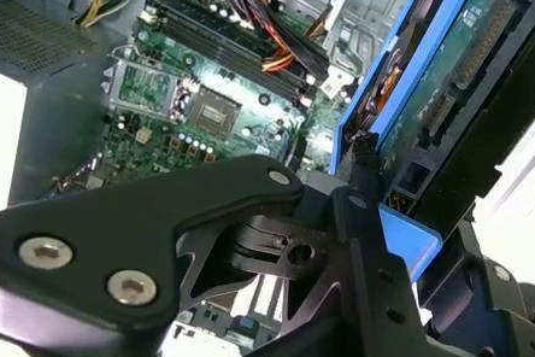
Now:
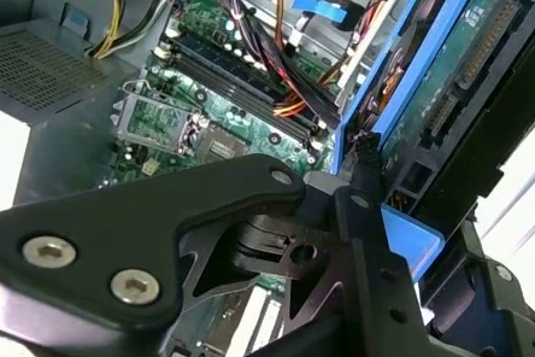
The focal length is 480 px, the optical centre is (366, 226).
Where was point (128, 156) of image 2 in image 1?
[121, 125]
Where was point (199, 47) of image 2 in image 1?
[185, 9]
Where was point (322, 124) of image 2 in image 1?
[310, 80]
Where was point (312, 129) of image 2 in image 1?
[301, 87]
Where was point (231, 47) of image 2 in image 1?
[217, 8]
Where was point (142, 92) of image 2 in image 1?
[131, 58]
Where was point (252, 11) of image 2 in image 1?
out of view
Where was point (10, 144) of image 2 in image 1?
[8, 106]
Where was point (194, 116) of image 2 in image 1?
[184, 81]
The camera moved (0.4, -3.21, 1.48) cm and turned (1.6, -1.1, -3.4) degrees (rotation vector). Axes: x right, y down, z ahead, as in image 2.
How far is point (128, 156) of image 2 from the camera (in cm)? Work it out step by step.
Match in image 1: (121, 125)
Lens distortion: small
Without the rotation = (121, 125) rotated by (-1.6, 1.1, 3.4) degrees = (140, 126)
Parallax in y = 126 - 156 = -30 px
Pixels from centre = 126 - 226 = -100 px
Depth = (focal length * move down - pixels from centre * move ahead) / parallax = (480 * (-3.21) - (-100) * 1.48) / (-30) = (-1540.8 - (-148)) / (-30) = -1392.8 / (-30) = 46.4 cm
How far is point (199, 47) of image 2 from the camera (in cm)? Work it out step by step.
Match in image 1: (185, 9)
Lens distortion: small
Without the rotation = (185, 9) rotated by (-1.6, 1.1, 3.4) degrees = (210, 16)
Parallax in y = 16 - 47 = -31 px
Pixels from centre = 16 - 226 = -210 px
Depth = (focal length * move down - pixels from centre * move ahead) / parallax = (480 * (-3.21) - (-210) * 1.48) / (-31) = (-1540.8 - (-310.8)) / (-31) = -1230 / (-31) = 39.7 cm
